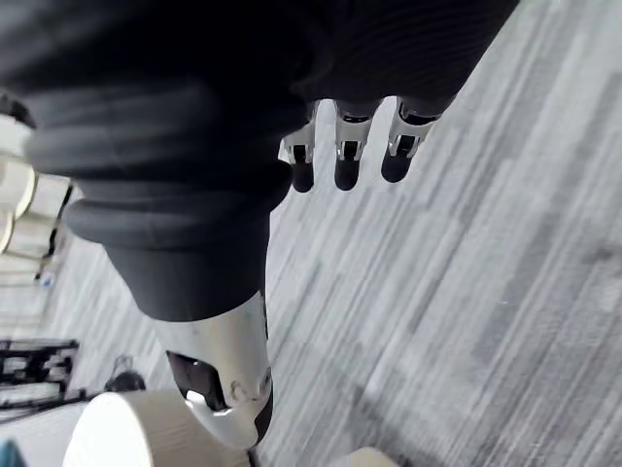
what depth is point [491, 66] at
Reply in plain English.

The camera is 0.575 m from point [491, 66].

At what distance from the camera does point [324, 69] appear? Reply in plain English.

It's roughly 0.062 m from the lens.

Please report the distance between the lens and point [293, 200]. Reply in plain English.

Around 0.843 m.

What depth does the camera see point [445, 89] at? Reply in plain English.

It's about 0.083 m away.

